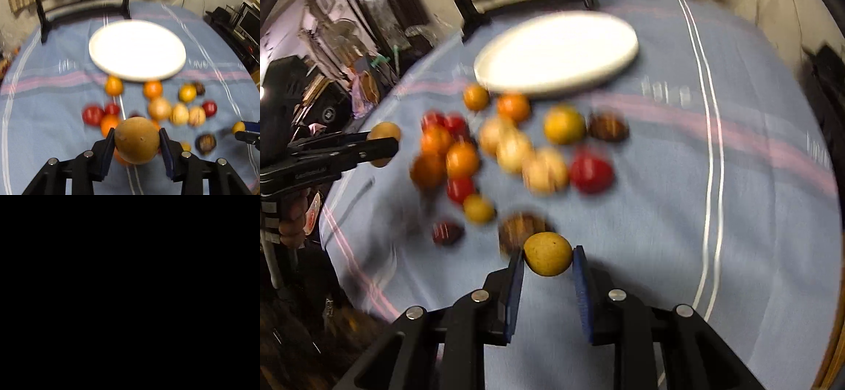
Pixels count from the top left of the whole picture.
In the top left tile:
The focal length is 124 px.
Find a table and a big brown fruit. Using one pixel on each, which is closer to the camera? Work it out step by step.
Table: pixel (46, 112), depth ≈ 21.1 cm
Big brown fruit: pixel (137, 140), depth ≈ 9.8 cm
Compare the depths: 9.8 < 21.1
Answer: big brown fruit
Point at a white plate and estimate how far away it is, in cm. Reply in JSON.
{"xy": [137, 51], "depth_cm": 31.8}
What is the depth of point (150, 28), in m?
0.362
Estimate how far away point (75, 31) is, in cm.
35.7
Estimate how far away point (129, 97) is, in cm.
25.5
